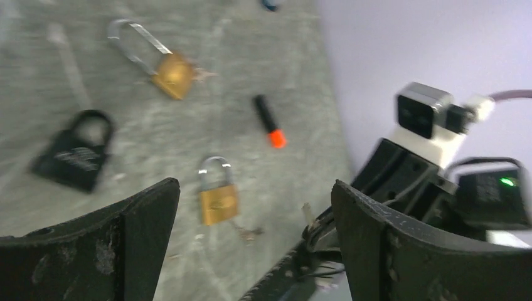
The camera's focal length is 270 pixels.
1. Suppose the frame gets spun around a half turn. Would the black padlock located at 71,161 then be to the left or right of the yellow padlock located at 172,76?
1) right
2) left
1
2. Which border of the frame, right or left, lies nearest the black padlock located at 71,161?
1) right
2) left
2
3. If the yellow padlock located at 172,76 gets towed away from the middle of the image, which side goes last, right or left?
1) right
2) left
1
